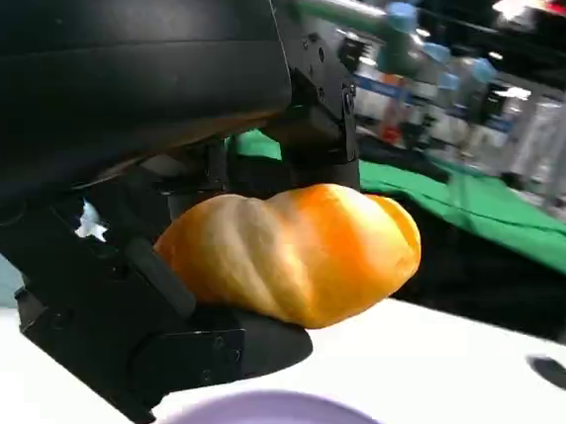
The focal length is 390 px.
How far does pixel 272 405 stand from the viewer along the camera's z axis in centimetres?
24.6

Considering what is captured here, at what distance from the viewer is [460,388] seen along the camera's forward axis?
35.7 cm

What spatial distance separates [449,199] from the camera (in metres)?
0.731

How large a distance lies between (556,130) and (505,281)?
811 mm

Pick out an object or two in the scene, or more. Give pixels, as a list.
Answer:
- roll [294, 251]

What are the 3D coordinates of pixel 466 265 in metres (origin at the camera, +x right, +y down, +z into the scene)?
(0.320, 0.094, 0.666)

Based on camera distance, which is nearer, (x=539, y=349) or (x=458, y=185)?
(x=539, y=349)

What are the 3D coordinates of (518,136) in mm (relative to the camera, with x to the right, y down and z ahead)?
(2437, -782, 3911)

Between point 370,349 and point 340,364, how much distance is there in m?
0.049

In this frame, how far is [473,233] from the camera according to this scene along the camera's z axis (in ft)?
2.180

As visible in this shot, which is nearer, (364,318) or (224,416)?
(224,416)

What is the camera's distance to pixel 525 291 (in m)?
0.660

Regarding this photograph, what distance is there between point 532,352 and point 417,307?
0.147 m

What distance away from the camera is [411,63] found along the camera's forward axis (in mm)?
1031

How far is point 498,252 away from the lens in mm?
661

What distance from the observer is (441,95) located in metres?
1.092

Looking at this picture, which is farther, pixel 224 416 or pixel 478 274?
pixel 478 274

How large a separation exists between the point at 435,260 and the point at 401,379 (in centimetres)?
36.6
